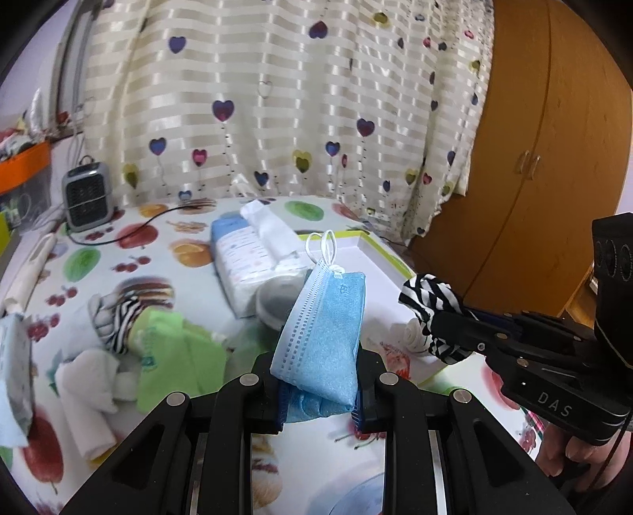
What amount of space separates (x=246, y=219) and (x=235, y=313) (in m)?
0.13

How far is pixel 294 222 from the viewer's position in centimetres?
49.6

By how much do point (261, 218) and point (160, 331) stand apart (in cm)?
19.1

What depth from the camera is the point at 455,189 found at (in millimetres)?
888

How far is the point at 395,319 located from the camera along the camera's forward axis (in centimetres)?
32.2

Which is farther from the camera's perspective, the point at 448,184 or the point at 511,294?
the point at 448,184

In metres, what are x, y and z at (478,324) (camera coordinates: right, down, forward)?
(0.095, 0.032, 0.116)

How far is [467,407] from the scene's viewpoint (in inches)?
2.22

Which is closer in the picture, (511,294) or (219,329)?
(219,329)

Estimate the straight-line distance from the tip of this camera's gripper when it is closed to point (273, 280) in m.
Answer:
0.13

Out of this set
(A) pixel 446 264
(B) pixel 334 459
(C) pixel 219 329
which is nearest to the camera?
(B) pixel 334 459

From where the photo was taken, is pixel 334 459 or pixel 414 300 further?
pixel 334 459

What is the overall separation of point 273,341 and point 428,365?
7.31 inches

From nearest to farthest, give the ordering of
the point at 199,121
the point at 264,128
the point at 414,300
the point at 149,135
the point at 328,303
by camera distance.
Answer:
the point at 328,303 → the point at 414,300 → the point at 149,135 → the point at 199,121 → the point at 264,128

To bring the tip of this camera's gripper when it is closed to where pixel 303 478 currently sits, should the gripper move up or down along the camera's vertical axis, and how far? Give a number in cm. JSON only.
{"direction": "down", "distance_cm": 14.0}

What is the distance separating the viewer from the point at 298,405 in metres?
0.08

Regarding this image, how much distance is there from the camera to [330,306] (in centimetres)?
10.3

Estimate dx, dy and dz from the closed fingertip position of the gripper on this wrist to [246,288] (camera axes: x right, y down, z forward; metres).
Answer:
(-0.072, -0.015, 0.114)

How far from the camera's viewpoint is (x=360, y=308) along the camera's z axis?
0.362 feet

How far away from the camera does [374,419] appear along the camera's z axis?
0.211 feet

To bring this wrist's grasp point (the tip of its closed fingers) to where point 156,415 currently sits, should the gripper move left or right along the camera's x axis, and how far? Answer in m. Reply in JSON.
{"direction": "left", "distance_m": 0.050}

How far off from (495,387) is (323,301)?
0.32m

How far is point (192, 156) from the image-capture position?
1.728 feet

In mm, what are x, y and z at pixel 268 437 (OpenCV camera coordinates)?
(-42, 147, 174)

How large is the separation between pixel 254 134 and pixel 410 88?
0.57 meters

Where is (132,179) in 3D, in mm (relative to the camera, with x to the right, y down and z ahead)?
(-477, -234, 471)

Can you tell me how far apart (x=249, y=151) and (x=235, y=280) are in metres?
0.51
